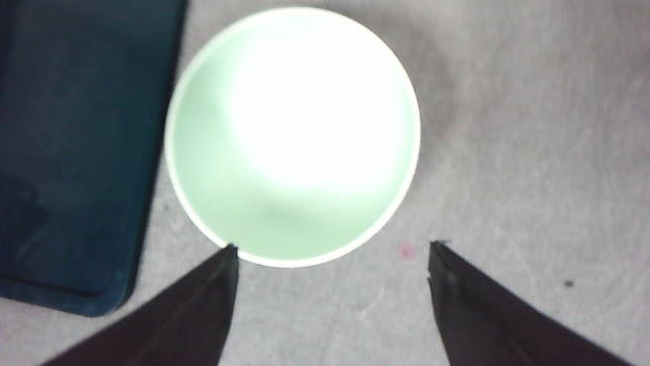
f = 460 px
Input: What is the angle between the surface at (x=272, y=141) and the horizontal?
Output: Roughly 2 degrees.
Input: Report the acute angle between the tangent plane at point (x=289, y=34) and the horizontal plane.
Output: Roughly 76 degrees.
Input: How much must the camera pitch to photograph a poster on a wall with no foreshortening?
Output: Roughly 80 degrees.
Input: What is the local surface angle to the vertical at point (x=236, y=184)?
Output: Roughly 24 degrees.
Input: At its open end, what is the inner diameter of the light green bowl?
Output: Roughly 12.9 centimetres.
